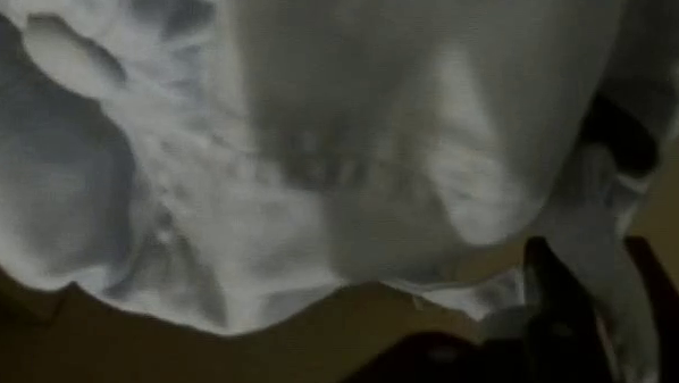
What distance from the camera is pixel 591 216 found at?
144 millimetres

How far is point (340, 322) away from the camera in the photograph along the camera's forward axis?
541mm

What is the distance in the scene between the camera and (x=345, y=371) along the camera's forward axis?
52.1 cm

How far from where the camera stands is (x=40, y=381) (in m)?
0.641

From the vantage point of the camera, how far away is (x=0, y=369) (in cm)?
66.7

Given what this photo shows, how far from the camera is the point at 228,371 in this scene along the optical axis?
56.3cm
